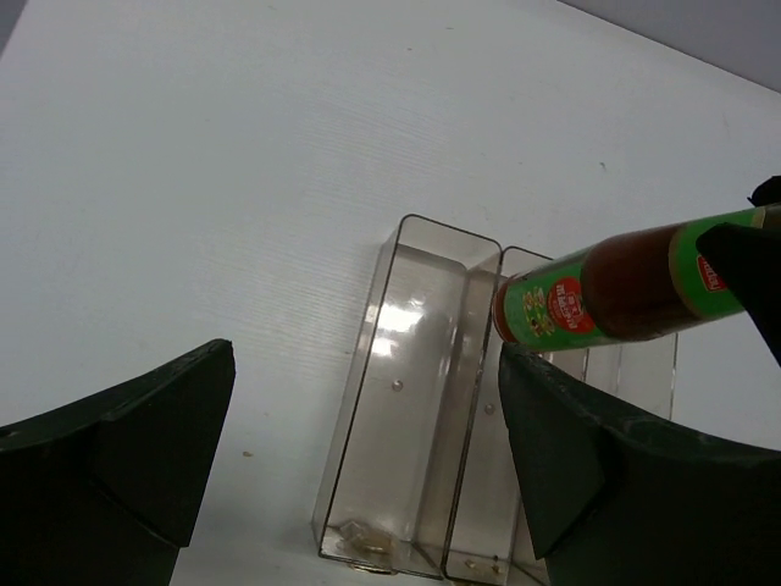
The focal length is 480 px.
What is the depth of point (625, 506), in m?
0.071
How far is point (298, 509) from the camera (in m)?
0.339
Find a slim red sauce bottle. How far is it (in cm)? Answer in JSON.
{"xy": [641, 286], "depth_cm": 19.9}
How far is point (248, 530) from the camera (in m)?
0.329
